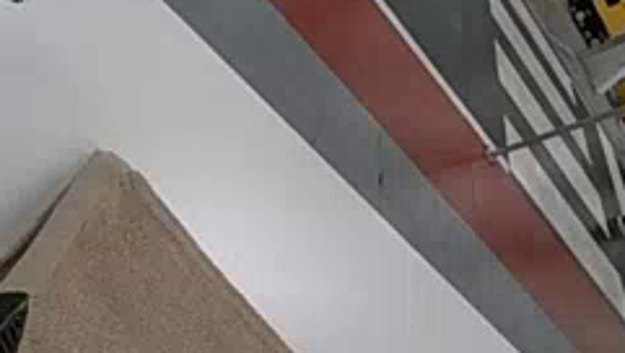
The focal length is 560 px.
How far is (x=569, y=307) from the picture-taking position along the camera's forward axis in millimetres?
3737

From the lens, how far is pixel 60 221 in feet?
0.904

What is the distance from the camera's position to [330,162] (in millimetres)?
2103

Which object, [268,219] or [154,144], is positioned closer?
[154,144]

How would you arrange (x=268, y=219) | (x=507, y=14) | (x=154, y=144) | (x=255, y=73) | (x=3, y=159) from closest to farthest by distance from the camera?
(x=3, y=159) → (x=154, y=144) → (x=268, y=219) → (x=255, y=73) → (x=507, y=14)

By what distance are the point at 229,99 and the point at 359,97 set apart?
2065mm

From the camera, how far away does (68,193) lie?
0.284 meters

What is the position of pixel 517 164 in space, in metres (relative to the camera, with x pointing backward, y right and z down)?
(-3.922, 1.360, -0.083)

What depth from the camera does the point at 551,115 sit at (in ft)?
17.499

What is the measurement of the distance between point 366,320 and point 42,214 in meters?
0.283

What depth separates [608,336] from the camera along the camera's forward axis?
4175 mm

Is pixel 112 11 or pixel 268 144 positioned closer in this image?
pixel 112 11

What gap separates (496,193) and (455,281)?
0.988 m

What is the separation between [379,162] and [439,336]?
1.867 m

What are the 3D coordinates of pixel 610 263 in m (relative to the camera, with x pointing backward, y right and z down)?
(-4.952, 2.451, 0.713)

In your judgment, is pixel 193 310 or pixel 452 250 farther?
pixel 452 250

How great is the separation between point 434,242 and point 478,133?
3.992 ft

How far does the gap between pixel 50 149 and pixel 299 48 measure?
1.968 metres

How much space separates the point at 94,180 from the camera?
0.300 meters

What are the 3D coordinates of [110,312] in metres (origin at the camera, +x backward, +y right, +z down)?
(-0.285, -0.105, 0.071)

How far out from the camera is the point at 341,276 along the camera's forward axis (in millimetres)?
459

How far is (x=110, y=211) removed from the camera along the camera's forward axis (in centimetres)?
30.4

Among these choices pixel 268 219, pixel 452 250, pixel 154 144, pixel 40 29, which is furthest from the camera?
pixel 452 250
